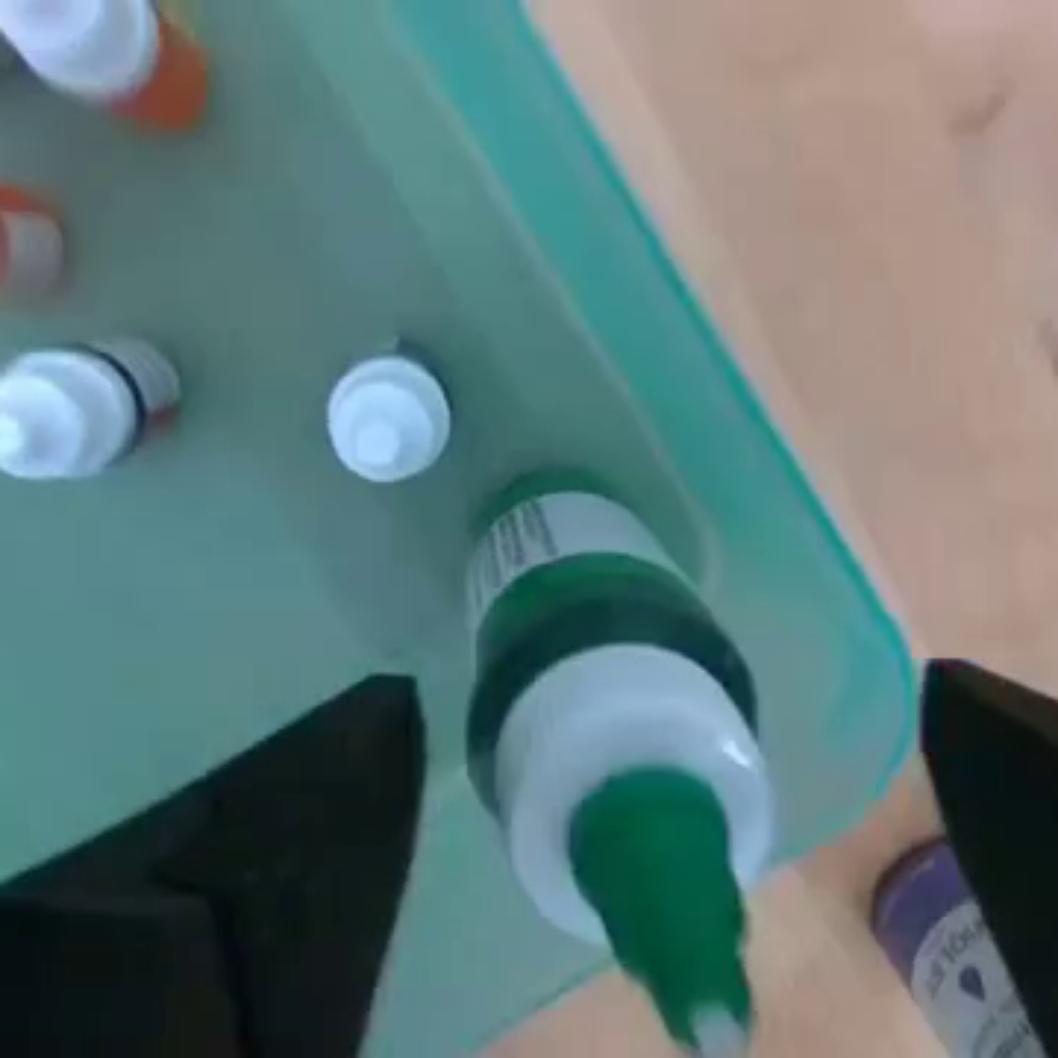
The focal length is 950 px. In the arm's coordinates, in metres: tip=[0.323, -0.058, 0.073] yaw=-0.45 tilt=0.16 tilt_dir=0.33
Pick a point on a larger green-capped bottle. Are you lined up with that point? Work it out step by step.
Larger green-capped bottle: at (612, 692)
Where the gripper would land: (678, 693)
Error right in the picture ≈ -0.010 m
Error up in the picture ≈ 0.007 m
Picture right, in the arm's axes = (cos(yaw), sin(yaw)) = (cos(-0.45), sin(-0.45)) = (0.900, -0.435)
Picture up, in the arm's axes = (-sin(yaw), cos(yaw)) = (0.435, 0.900)
Move = error right × picture right + error up × picture up = -0.010 × (0.900, -0.435) + 0.007 × (0.435, 0.900) = (-0.006, 0.011) m
Goal = tip + move = (0.323, -0.058) + (-0.006, 0.011) = (0.317, -0.047) m
Length of the move = √((-0.006)² + 0.011²) = 0.013 m
Lined up (within 0.02 m)? 0.013 < 0.02, so yes
